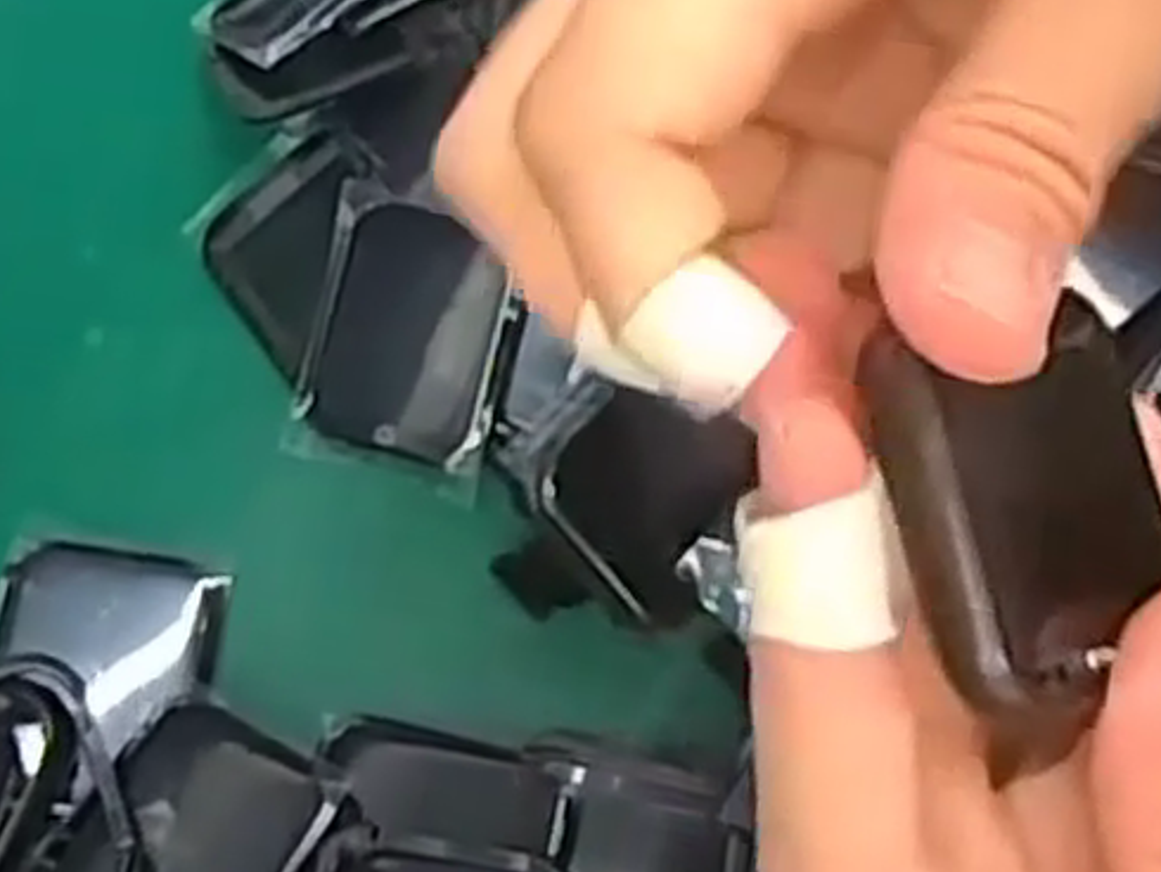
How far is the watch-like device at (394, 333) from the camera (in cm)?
25.9
